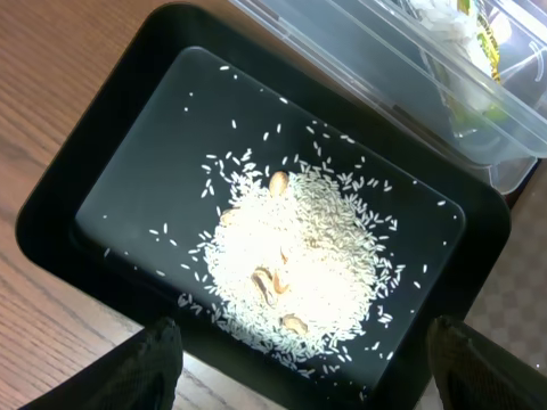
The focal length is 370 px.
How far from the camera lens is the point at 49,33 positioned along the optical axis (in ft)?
0.92

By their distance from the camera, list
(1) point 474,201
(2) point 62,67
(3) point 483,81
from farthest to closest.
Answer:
(2) point 62,67, (1) point 474,201, (3) point 483,81

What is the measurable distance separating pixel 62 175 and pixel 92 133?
0.03 meters

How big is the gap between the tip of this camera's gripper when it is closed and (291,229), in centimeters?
17.1

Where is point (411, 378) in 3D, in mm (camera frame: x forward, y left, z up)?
(240, -93, -117)

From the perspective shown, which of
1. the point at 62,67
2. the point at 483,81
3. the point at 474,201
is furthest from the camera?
the point at 62,67

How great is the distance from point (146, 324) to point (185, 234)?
65 mm

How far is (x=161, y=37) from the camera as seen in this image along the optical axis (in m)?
0.25

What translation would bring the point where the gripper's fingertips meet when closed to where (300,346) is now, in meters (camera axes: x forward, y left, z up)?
(0.169, -0.013, -0.068)

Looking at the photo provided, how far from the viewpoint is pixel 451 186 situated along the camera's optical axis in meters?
0.26

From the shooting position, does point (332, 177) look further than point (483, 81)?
Yes

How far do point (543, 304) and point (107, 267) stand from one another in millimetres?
322

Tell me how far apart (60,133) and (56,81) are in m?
0.04

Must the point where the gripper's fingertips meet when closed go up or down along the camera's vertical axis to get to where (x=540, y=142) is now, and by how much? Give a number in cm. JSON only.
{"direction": "up", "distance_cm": 6.6}

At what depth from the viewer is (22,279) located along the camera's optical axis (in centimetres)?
27.1

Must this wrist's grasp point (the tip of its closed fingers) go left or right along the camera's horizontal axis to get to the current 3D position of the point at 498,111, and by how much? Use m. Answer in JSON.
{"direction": "right", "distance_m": 0.108}

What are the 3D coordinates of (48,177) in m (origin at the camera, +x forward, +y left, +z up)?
(0.234, 0.136, 0.017)

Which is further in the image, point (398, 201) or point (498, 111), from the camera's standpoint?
point (398, 201)

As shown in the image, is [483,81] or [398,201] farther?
[398,201]

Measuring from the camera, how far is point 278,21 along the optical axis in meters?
0.27

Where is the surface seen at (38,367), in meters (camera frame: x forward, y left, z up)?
(0.268, 0.163, -0.113)

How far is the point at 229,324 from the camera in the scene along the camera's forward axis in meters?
0.27

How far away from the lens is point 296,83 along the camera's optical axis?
257 millimetres

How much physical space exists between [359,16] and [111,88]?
156 millimetres

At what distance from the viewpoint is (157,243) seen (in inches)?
10.54

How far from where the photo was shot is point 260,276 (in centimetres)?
26.4

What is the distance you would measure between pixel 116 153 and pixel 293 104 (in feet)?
0.43
